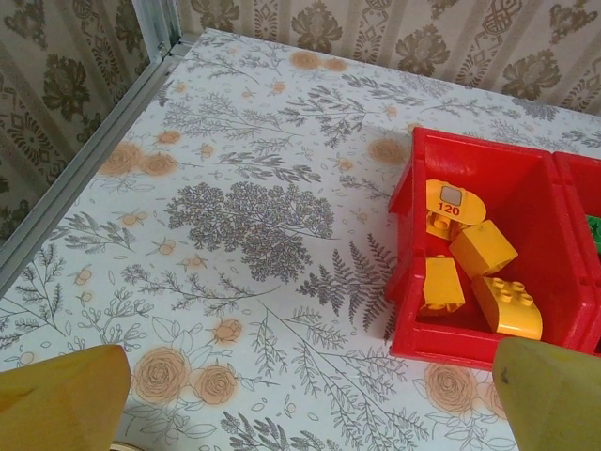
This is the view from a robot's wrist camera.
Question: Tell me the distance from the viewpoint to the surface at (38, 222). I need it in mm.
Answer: About 353mm from the camera.

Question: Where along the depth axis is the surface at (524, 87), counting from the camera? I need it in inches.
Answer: It's about 18.8in away.

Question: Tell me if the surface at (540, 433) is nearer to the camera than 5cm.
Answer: No

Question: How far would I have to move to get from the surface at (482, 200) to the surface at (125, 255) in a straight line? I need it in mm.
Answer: I get 334mm.

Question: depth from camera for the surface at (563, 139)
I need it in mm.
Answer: 437mm, roughly.

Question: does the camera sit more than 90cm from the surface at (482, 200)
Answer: No

